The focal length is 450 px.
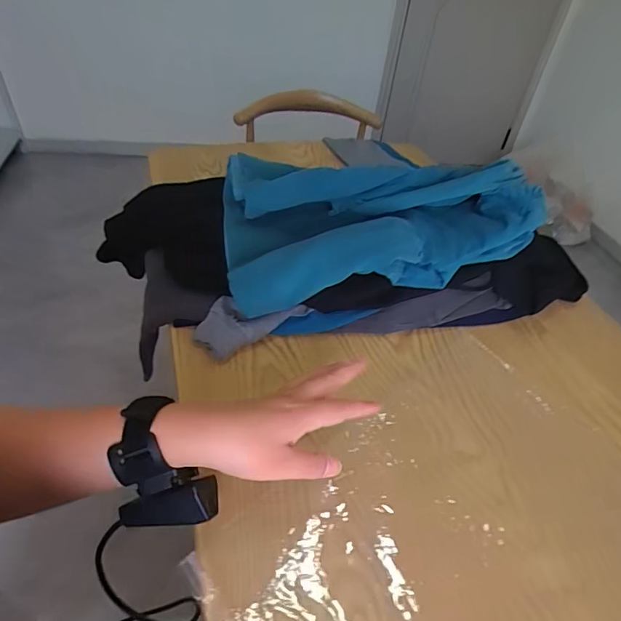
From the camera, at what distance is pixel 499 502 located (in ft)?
1.350

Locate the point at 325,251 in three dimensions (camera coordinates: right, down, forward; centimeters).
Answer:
(1.7, -6.7, 51.7)

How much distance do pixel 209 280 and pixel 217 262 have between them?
0.138ft

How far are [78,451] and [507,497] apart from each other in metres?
0.368

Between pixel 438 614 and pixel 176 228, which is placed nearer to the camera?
pixel 438 614

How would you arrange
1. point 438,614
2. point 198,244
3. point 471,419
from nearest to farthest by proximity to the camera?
1. point 438,614
2. point 471,419
3. point 198,244

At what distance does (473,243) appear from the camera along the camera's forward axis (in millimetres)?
589

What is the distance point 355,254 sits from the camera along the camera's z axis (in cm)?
51.4

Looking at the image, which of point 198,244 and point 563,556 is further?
point 198,244

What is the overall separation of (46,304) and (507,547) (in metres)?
1.742

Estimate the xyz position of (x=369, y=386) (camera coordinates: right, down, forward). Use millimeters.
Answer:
(63, 82, 486)

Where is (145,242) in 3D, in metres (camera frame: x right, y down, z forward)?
(-0.227, -0.094, 0.619)

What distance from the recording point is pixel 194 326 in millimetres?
533

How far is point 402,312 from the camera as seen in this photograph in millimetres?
560

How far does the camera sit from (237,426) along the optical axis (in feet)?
1.097

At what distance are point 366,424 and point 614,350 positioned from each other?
385 mm

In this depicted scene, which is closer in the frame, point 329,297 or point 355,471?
point 355,471

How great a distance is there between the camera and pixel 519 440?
457 mm

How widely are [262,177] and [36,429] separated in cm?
39.5

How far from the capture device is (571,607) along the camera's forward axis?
1.163 ft

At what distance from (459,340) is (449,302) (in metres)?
0.051

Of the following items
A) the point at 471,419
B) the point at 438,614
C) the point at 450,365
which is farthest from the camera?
the point at 450,365

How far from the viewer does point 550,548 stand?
38.4 cm
